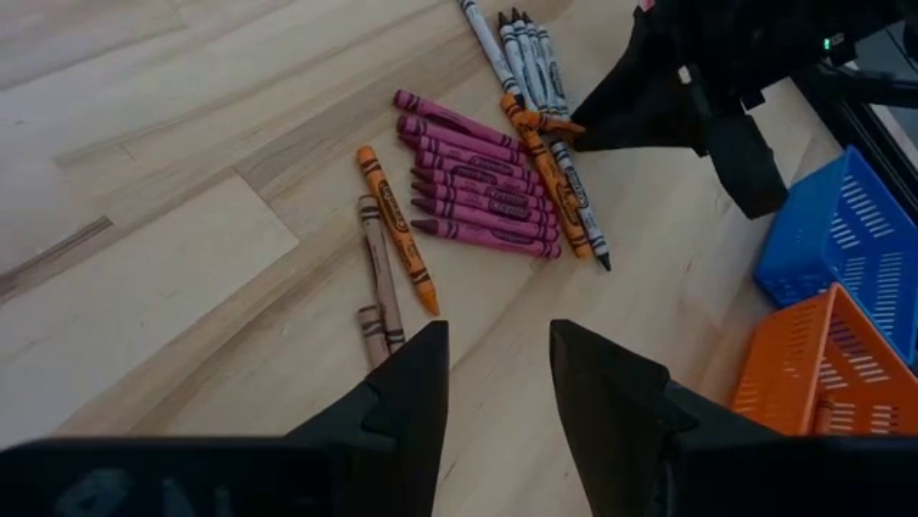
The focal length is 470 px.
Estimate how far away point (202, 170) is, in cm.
20.1
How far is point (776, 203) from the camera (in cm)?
22.9
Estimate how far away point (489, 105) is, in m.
0.29
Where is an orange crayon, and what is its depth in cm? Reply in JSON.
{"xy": [555, 184], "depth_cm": 28.7}
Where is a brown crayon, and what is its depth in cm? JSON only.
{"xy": [370, 217], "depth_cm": 22.8}
